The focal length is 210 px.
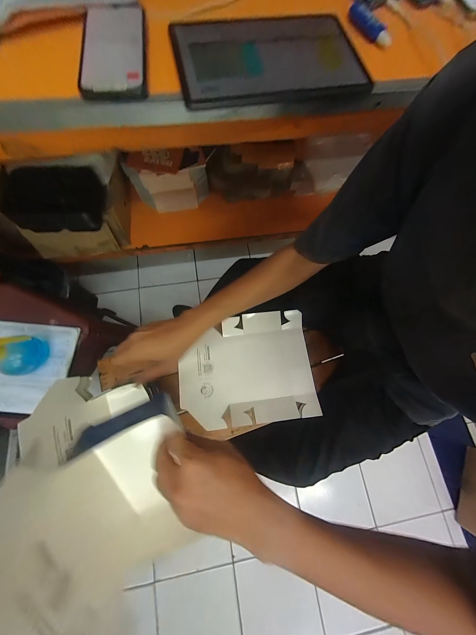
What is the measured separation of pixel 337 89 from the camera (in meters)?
0.271

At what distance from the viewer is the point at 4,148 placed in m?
0.281

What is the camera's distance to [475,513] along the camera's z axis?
883mm

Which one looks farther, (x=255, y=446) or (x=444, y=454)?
(x=444, y=454)

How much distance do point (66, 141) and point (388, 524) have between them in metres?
1.575

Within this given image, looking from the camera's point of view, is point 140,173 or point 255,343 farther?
point 140,173

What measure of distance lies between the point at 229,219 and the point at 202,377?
70.2cm

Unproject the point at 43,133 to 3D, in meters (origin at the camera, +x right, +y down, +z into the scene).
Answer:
(-0.253, -0.239, 0.270)

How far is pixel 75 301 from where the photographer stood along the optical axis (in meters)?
0.919

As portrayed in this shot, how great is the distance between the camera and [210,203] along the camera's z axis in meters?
0.866

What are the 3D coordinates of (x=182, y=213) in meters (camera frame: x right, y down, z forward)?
(-0.232, -0.431, 0.865)

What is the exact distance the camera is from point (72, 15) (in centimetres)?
27.7

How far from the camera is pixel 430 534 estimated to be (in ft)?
2.826

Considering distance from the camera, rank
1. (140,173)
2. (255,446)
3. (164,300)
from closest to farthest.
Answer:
(255,446) → (140,173) → (164,300)

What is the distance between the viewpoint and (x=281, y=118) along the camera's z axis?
0.291 metres

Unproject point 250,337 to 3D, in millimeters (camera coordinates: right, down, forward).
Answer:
(34, 55, 581)

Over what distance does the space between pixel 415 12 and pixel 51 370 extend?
96.3 cm

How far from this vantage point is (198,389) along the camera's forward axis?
537 millimetres

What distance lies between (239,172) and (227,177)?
52mm

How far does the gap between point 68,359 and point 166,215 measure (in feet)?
2.079

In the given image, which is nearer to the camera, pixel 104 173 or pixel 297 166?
pixel 104 173

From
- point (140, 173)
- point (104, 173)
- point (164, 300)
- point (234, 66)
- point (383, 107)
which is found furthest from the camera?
point (164, 300)

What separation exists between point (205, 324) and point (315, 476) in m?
0.473
